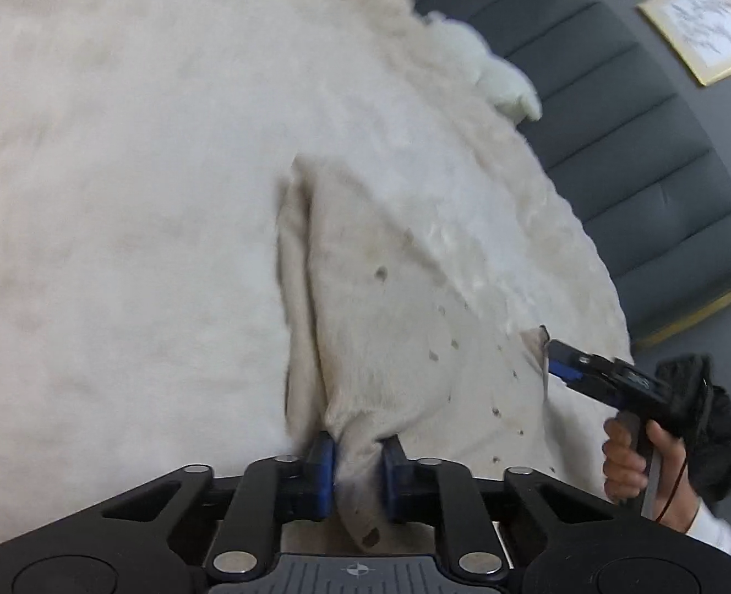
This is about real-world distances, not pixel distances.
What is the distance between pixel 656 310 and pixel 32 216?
52.37 inches

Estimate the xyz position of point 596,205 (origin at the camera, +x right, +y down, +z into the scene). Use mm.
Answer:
(679, -287, 1057)

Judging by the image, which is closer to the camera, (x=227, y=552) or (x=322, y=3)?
(x=227, y=552)

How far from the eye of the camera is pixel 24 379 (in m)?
0.09

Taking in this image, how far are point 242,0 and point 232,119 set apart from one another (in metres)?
0.28

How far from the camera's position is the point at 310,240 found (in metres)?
0.20

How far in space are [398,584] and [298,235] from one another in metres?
0.17

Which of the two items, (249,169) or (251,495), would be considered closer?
(251,495)

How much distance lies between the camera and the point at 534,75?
106.9cm

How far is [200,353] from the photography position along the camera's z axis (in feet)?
0.46

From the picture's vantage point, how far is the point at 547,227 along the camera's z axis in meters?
0.83

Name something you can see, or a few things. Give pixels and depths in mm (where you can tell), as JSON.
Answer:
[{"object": "cream garment", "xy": [399, 329]}, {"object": "fluffy white bed cover", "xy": [97, 202], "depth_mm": 133}]

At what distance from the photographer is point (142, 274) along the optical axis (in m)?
0.14

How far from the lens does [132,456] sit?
4.03 inches

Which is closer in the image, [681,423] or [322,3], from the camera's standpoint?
[681,423]

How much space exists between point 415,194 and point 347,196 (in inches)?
8.38

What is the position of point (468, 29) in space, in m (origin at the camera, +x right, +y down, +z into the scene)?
(0.322, -0.849, 1.062)

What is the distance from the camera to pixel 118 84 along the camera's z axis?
170 millimetres
